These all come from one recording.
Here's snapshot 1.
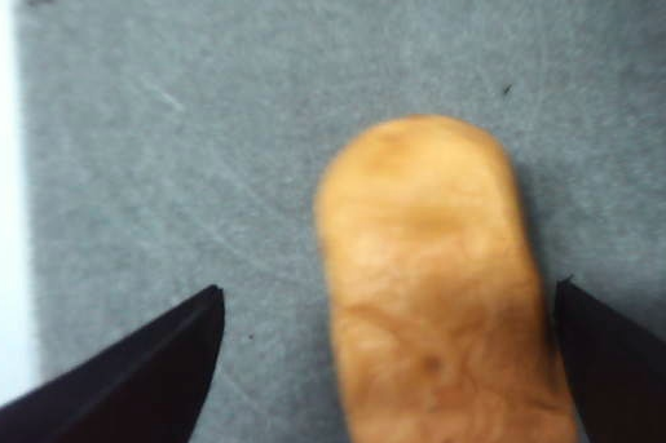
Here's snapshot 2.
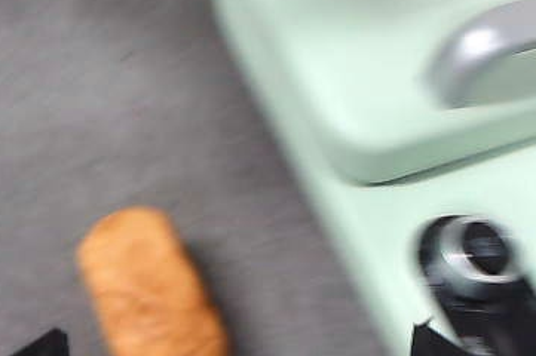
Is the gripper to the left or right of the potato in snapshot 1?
left
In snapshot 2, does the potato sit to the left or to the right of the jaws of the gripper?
left
